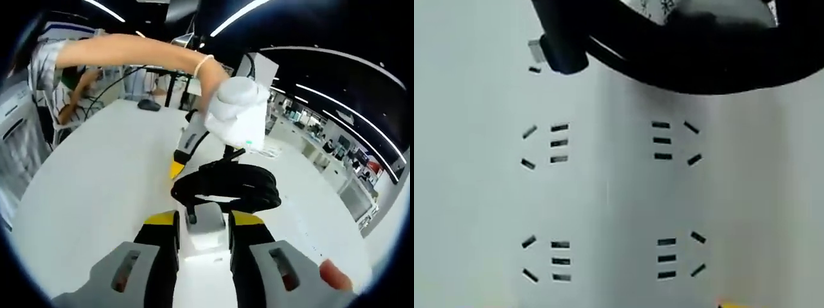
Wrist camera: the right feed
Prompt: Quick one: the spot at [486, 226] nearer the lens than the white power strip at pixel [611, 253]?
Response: no

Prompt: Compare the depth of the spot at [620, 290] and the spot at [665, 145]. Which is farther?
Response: The spot at [665, 145] is further.

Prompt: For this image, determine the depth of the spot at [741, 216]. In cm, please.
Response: The spot at [741, 216] sits about 12.0 centimeters away.

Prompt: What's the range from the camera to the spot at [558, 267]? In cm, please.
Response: I'd say 8.3 centimeters.

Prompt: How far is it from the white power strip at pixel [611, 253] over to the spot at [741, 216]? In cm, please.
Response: 7.7 centimeters or so.

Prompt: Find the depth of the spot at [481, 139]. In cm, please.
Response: Close to 12.7 centimeters.

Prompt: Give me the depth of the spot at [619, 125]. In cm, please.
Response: About 10.3 centimeters from the camera.

